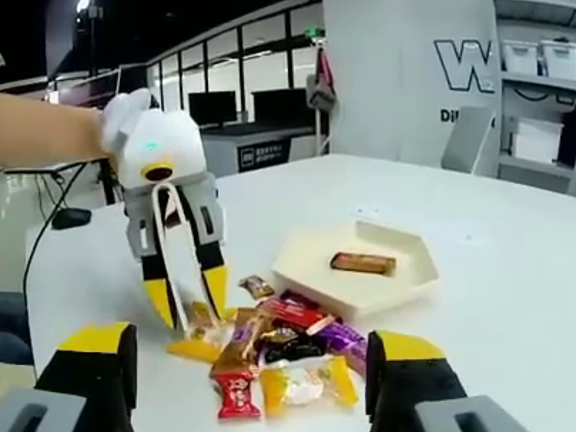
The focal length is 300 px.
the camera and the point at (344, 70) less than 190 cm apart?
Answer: no
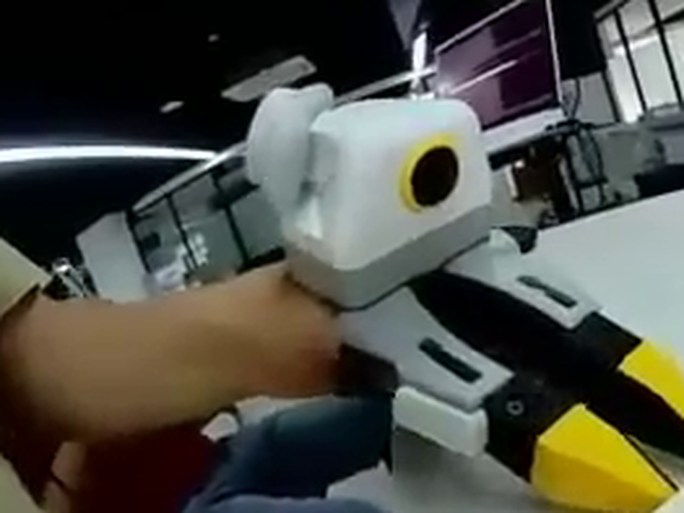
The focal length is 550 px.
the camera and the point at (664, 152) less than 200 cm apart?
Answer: no
